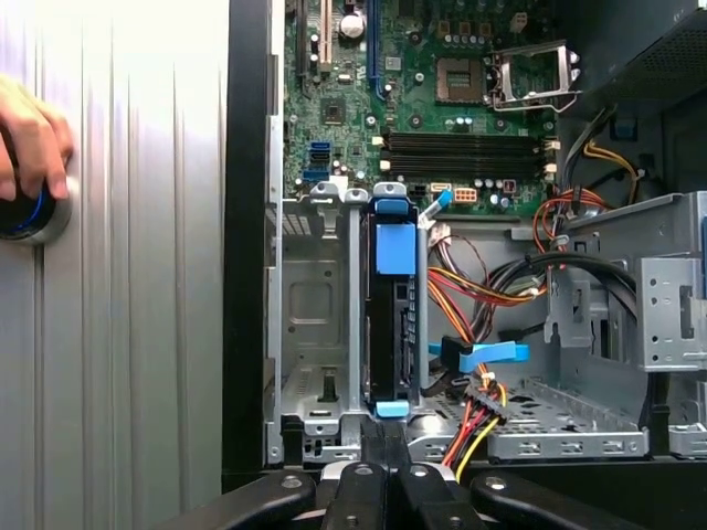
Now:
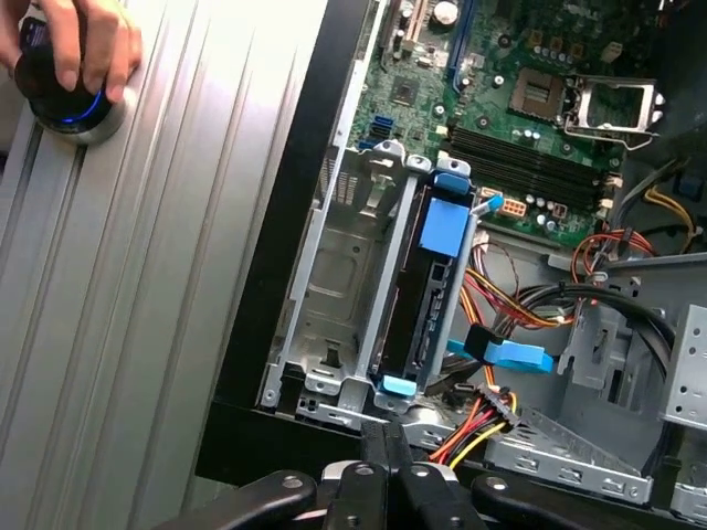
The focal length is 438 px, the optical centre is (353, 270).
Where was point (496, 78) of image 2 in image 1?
[417, 76]
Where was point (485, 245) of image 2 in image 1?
[448, 238]
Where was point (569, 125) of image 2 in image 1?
[497, 102]
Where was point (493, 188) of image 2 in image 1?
[441, 181]
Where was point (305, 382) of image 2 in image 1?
[305, 430]
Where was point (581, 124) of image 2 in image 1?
[508, 98]
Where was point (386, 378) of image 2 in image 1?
[378, 404]
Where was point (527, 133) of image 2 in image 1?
[459, 120]
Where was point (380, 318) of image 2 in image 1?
[359, 348]
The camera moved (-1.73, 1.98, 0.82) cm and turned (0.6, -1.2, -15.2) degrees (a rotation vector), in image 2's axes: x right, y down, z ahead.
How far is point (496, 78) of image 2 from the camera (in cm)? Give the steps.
Match in image 1: (417, 76)
Lens distortion: small
Without the rotation = (417, 76) rotated by (-0.6, 1.2, 15.2) degrees = (474, 105)
Disparity in y = 105 - 78 = 27 px
Pixels from centre = 105 - 270 = -165 px
Depth = (focal length * move down - pixels from centre * move ahead) / disparity = (438 * 1.98 - (-165) * 0.82) / 27 = (867.24 - (-135.3)) / 27 = 1002.54 / 27 = 37.1 cm
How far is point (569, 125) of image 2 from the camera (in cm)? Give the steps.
Match in image 1: (497, 102)
Lens distortion: small
Without the rotation = (497, 102) rotated by (-0.6, 1.2, 15.2) degrees = (545, 151)
Disparity in y = 151 - 125 = 26 px
Pixels from centre = 151 - 270 = -119 px
Depth = (focal length * move down - pixels from centre * move ahead) / disparity = (438 * 1.98 - (-119) * 0.82) / 26 = (867.24 - (-97.58)) / 26 = 964.82 / 26 = 37.1 cm
